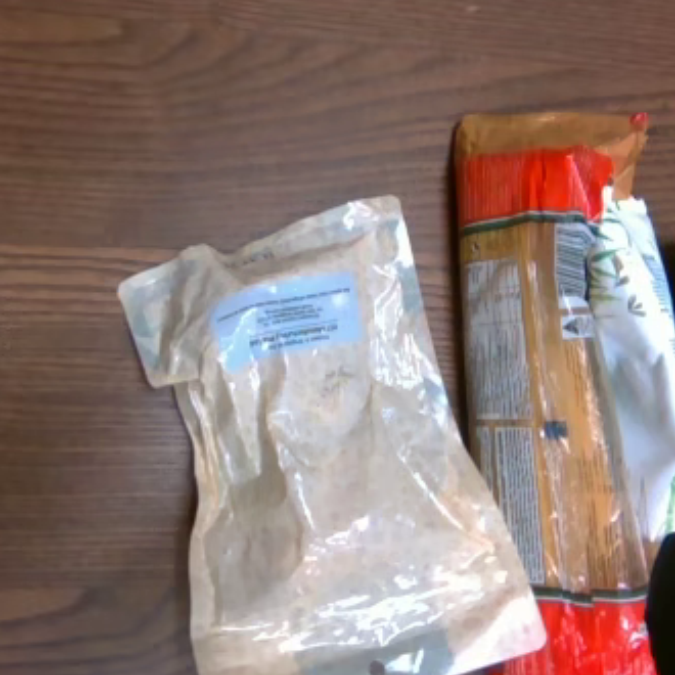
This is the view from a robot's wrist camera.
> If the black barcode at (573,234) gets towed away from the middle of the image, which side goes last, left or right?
left
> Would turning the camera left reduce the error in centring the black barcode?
no
